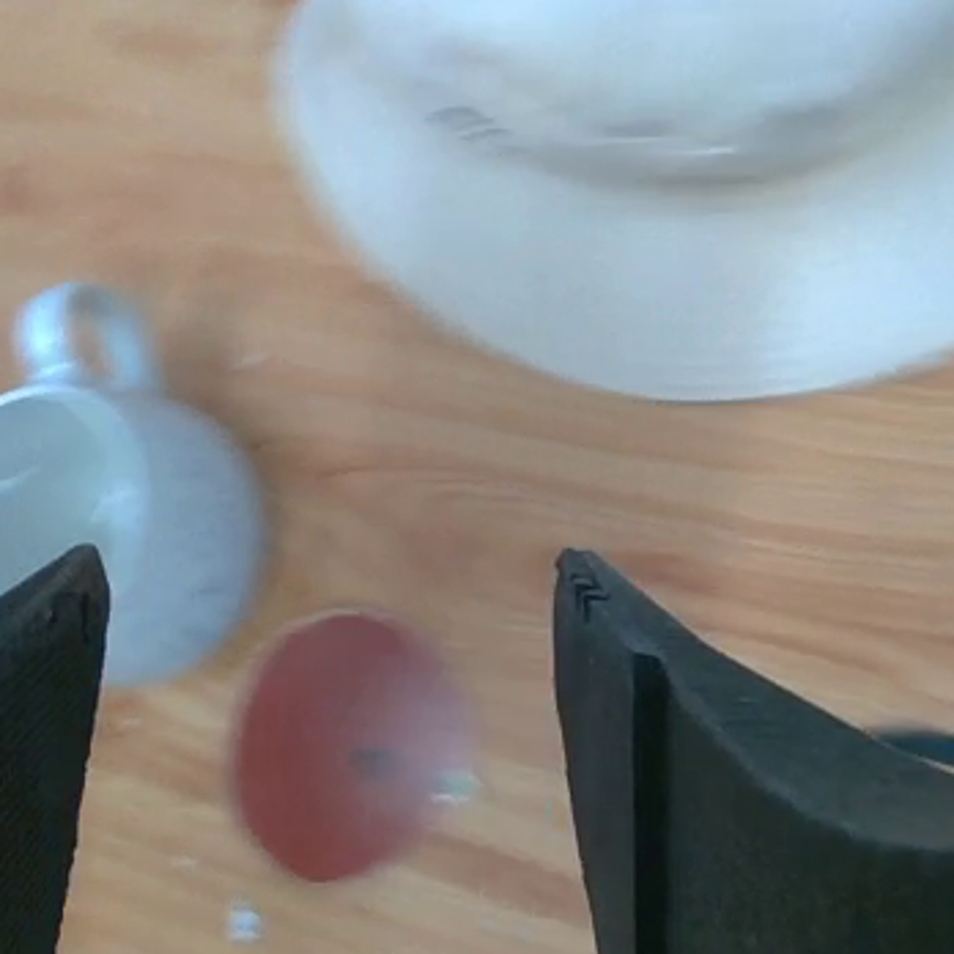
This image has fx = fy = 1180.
Question: Cutting away the image from the bottom up, is the white mug gone before the handle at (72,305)?
Answer: yes

Question: Reading the photo right to left like a line of Arabic text, do you come to the white mug after or before the photo's centre?
Answer: after

Question: A scan reads the image's pixels row by row starting from the top. Which does it reach first, the handle or the white mug?
Answer: the handle

